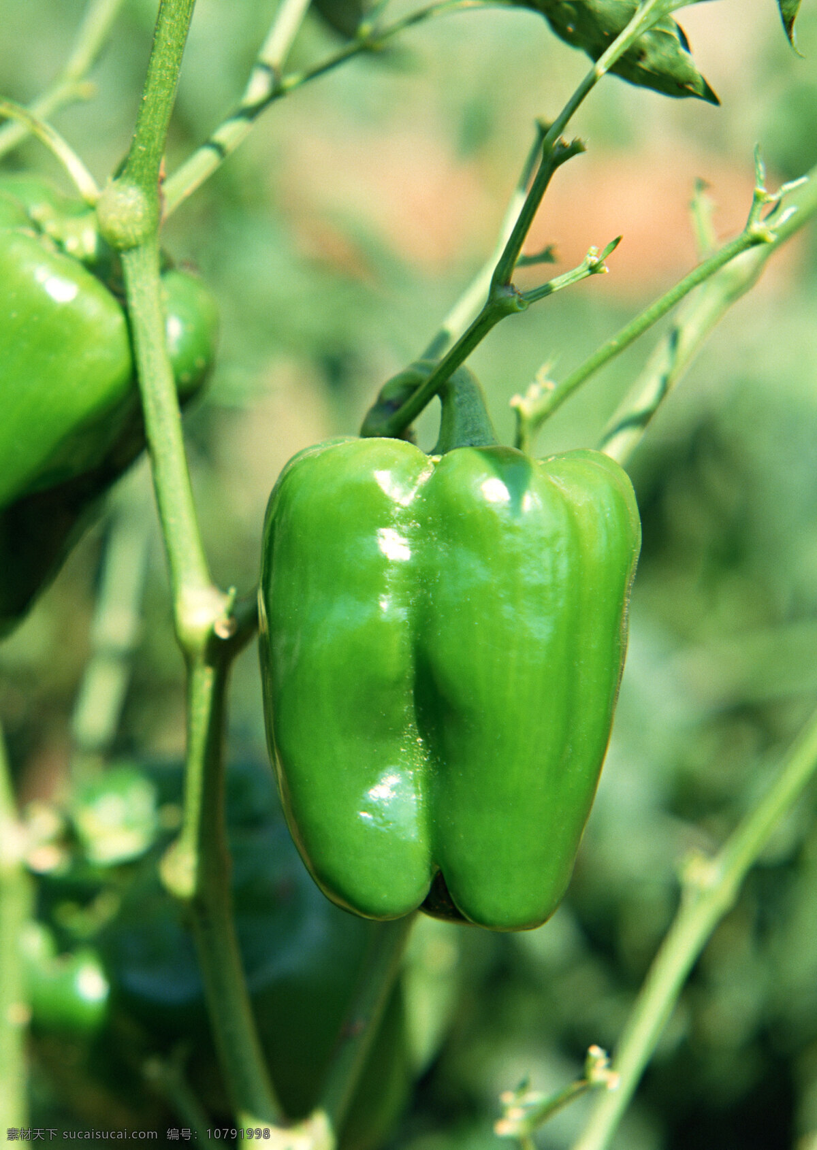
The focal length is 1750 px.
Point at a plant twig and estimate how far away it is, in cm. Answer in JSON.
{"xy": [656, 311], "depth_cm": 33.3}
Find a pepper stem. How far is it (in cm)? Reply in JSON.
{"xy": [463, 414], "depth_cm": 36.0}
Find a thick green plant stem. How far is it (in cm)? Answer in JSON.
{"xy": [214, 898], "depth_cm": 37.9}
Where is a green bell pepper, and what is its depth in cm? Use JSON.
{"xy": [443, 666], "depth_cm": 33.9}
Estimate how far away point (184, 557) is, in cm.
36.1
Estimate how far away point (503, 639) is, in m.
0.332
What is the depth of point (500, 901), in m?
0.340
